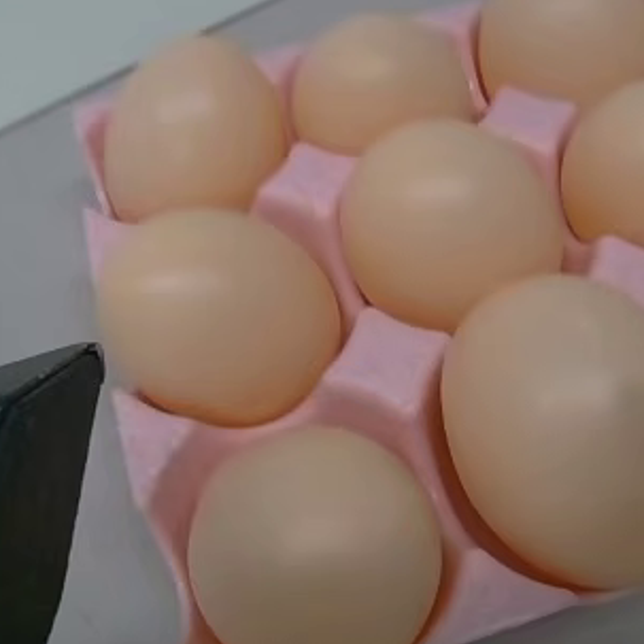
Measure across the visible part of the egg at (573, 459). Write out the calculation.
Actual span ≈ 5.0 cm
Edge pixels: (536, 280), (601, 590)
Apparent span = √((601 - 536)² + (590 - 280)²) = 317 px
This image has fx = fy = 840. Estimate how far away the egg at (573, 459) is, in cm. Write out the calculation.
Distance = focal length × actual span / apparent span = 840 × 5.0 / 317 = 13.2 cm
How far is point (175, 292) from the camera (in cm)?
14.5
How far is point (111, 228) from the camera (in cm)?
18.7
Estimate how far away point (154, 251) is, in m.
0.15
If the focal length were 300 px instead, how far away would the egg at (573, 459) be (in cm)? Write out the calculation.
Distance = focal length × actual span / apparent span = 300 × 5.0 / 317 = 4.7 cm
